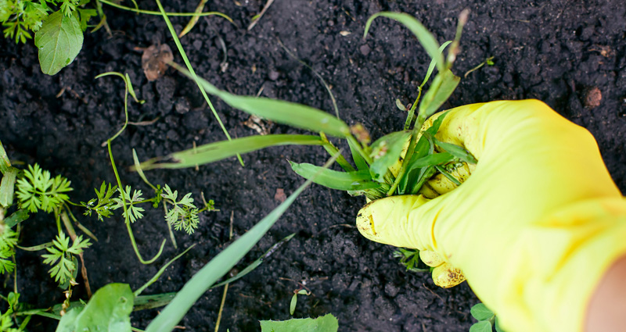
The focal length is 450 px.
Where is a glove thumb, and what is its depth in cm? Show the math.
Position in the image: (401, 221)
Opposite edges: (357, 219), (434, 223)
Size in pixels = sqrt((434 - 357)^2 + (223 - 219)^2) = 77 px
Physical size: about 5.1 cm
Distance = focal length * physical size / size in pixels = 450 * 5.1 / 77 = 29.8 cm
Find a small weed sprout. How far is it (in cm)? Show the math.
Position in the image: (64, 257)
Opposite edges: (54, 280), (78, 235)
Size in pixels = sqrt((78 - 54)^2 + (280 - 235)^2) = 51 px
Physical size: about 3.5 cm
Distance = focal length * physical size / size in pixels = 450 * 3.5 / 51 = 30.9 cm
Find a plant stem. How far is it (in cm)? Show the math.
Position in the image: (127, 215)
Opposite edges: (106, 141), (149, 262)
Size in pixels = sqrt((149 - 106)^2 + (262 - 141)^2) = 128 px
Physical size: about 8.5 cm
Distance = focal length * physical size / size in pixels = 450 * 8.5 / 128 = 29.9 cm
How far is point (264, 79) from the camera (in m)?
0.382
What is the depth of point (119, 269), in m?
0.380
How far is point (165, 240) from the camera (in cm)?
37.6
